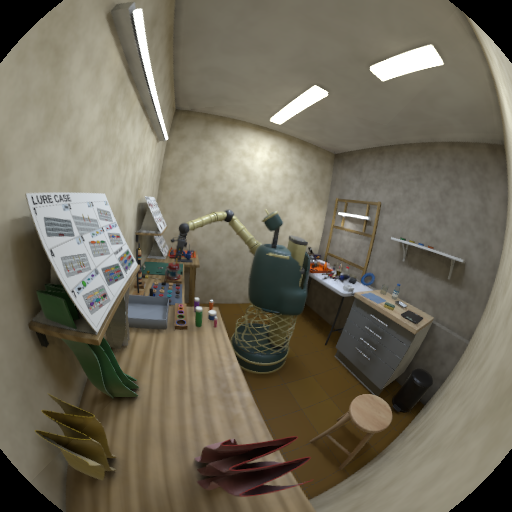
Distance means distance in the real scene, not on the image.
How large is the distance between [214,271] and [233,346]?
1141 millimetres

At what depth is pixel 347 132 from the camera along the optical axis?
1.773m

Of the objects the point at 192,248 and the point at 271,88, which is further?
the point at 192,248

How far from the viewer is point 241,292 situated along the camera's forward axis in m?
2.724

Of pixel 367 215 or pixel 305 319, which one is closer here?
pixel 367 215

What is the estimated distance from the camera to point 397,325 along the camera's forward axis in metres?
1.151

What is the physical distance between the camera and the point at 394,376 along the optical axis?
1.154 m

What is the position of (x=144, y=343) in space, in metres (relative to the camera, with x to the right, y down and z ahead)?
(-0.482, 0.378, 0.679)

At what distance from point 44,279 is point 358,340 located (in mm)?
2045

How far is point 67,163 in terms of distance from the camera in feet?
0.980

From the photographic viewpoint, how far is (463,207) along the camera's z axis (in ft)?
3.132

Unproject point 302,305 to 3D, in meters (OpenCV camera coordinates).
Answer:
(0.354, 0.377, 1.409)

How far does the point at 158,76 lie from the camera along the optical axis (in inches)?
29.04

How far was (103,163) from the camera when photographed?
52.5 centimetres

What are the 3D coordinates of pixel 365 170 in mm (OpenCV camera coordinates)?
(1440, -1125, 2084)

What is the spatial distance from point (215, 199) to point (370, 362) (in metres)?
2.402

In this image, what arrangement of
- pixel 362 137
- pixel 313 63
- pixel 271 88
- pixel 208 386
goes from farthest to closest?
pixel 362 137 > pixel 271 88 > pixel 313 63 > pixel 208 386

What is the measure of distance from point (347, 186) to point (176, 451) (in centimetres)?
300.9

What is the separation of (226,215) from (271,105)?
4.184 feet

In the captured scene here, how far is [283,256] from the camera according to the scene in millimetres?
1339

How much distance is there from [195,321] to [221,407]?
480 mm

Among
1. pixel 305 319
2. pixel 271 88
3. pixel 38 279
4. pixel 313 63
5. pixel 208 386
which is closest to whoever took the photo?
pixel 38 279

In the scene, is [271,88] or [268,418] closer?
[268,418]
